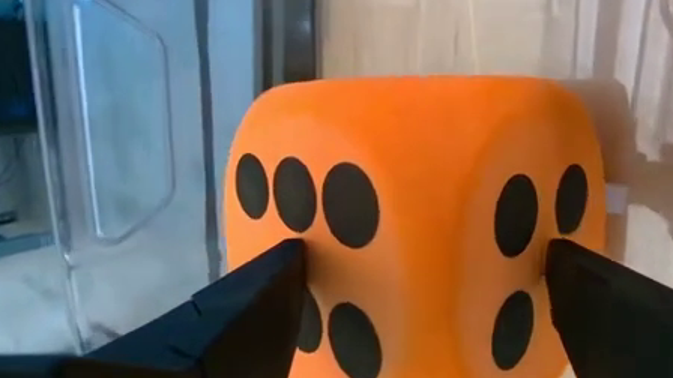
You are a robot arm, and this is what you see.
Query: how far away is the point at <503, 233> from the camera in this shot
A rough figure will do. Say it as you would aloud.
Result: Nine centimetres
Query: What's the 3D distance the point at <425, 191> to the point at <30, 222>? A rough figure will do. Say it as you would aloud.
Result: Three hundred eighteen centimetres
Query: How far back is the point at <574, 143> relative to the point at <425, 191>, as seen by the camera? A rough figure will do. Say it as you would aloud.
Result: Two centimetres
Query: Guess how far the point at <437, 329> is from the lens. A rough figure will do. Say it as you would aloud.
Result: Nine centimetres
